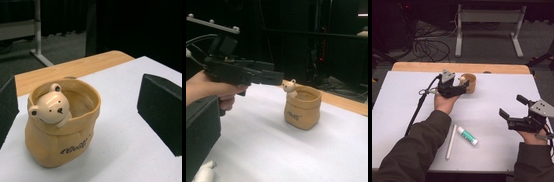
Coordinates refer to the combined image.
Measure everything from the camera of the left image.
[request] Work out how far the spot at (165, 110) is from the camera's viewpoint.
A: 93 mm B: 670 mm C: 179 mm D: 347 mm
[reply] A
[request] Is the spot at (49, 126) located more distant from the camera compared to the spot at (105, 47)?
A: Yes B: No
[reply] B
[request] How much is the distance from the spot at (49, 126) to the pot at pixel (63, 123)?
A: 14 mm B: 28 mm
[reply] A
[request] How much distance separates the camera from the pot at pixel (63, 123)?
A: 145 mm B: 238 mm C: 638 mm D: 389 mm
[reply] A
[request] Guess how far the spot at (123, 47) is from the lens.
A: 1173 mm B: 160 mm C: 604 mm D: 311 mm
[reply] A
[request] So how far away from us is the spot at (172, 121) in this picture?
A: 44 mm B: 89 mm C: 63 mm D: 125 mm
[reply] B
